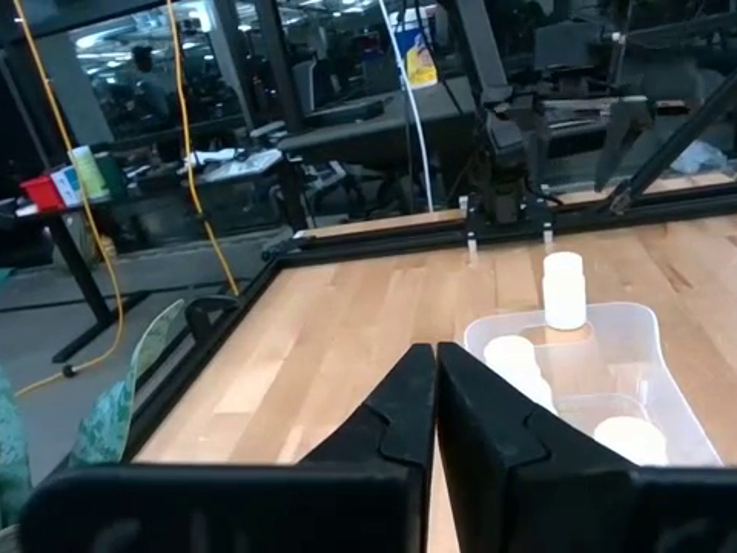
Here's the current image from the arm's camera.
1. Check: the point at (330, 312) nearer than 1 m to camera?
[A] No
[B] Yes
B
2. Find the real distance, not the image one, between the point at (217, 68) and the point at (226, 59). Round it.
0.1 m
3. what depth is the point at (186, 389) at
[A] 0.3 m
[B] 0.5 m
B
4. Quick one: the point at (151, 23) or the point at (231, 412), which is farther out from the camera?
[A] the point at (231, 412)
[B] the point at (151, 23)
B
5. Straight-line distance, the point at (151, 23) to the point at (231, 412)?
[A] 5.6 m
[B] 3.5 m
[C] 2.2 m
B
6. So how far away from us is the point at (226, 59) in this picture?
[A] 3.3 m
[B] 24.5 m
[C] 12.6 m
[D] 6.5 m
A
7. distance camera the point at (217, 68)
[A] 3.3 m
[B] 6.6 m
A
